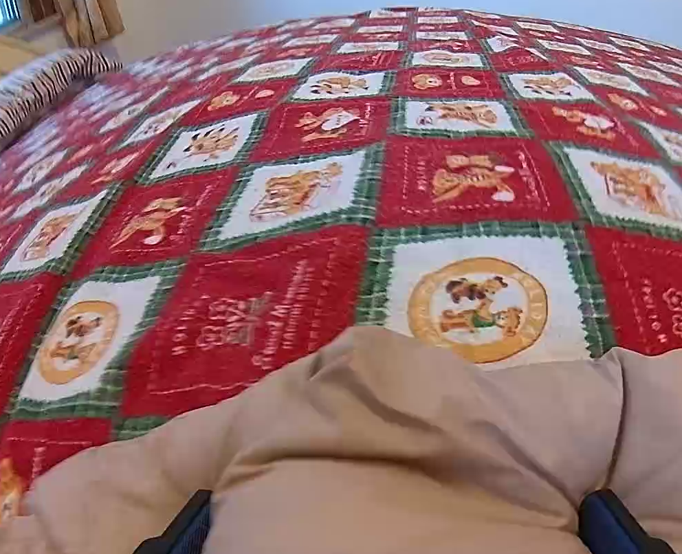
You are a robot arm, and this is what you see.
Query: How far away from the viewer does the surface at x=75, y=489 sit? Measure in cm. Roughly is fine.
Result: 10
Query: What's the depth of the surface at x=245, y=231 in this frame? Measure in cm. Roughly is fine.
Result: 21
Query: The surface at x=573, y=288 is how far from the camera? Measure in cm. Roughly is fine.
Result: 15
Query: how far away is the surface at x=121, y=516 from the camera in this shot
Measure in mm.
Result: 98
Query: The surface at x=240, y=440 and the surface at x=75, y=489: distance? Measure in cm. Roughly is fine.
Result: 7
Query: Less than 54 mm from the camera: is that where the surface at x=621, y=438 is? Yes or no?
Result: No.
